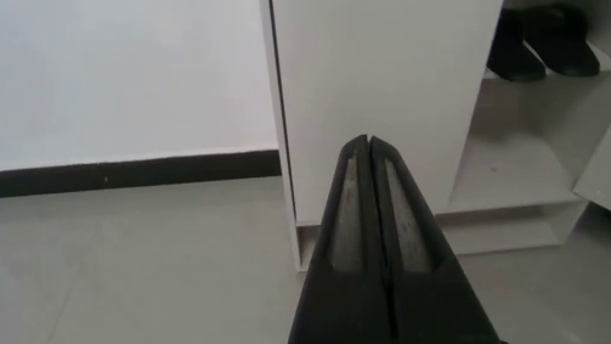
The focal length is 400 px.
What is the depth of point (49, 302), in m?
0.643
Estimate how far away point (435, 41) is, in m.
0.418
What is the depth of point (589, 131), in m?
0.610
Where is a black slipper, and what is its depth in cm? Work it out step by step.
Pixel: (554, 22)
Endpoints: (534, 50), (586, 35)
Size in pixels = √((586 - 534)² + (50 - 35)²) = 54 px
Physical size ≈ 8.0 cm
Distance from the camera = focal length · physical size / size in pixels = 400 · 8.0 / 54 = 59.3 cm
